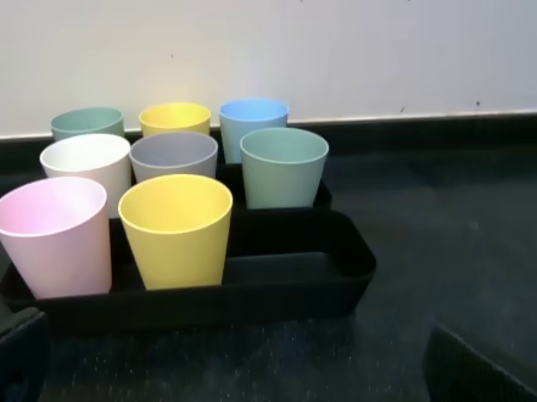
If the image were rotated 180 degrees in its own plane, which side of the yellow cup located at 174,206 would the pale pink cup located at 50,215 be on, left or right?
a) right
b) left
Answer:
a
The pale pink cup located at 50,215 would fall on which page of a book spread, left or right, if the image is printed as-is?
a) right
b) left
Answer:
b
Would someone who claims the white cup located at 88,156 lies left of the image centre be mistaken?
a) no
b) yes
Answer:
a
